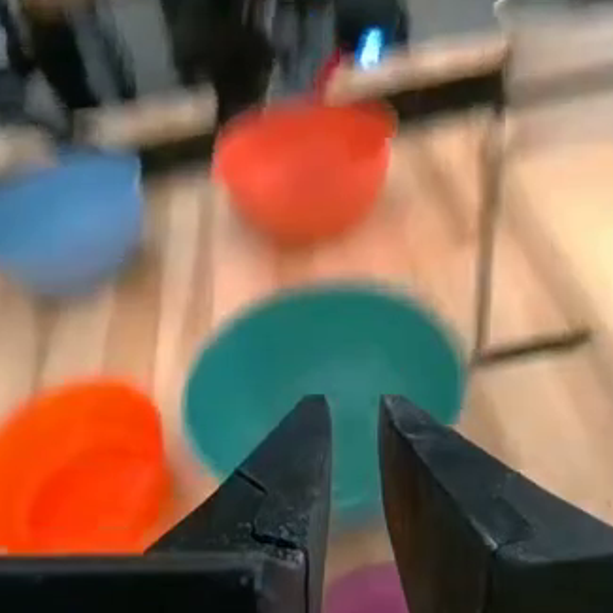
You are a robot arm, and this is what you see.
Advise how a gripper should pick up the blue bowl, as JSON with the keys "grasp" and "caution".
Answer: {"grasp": "pinch the rim with one jaw inside and one outside", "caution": "close gently and keep it level while lifting"}
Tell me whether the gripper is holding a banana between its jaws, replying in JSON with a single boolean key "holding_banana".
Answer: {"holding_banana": false}
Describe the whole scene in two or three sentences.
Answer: Several brightly coloured bowls, including teal, red, blue and orange ones, sit on a surface with a wood-like striped look. Two dark gripper jaws reach in from the bottom of the view. The background is blurry, with dark shapes and a small bright blue light near the top.
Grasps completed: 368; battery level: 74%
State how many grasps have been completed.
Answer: 368 grasps
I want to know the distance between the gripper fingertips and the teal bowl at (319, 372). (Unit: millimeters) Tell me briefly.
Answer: Around 278mm to the teal bowl at (319, 372).
